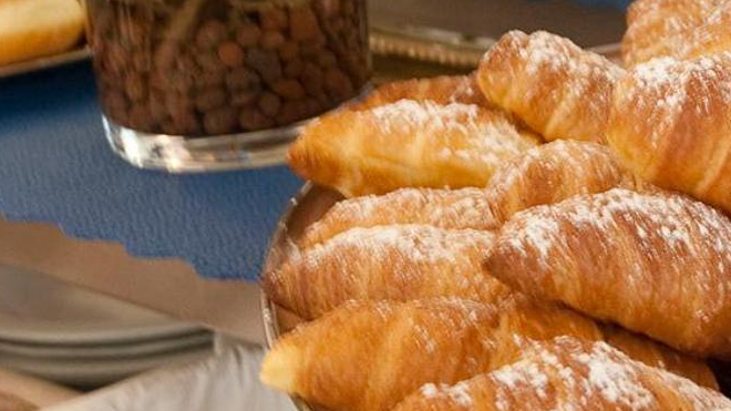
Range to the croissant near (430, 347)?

roughly 75.4 centimetres

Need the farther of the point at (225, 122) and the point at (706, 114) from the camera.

the point at (225, 122)

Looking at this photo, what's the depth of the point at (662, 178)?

roughly 77.4 centimetres

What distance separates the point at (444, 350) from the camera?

roughly 75.5 centimetres

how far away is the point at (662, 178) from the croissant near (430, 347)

roughly 8.3 centimetres

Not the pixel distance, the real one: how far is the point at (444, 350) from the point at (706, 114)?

roughly 10.0 centimetres

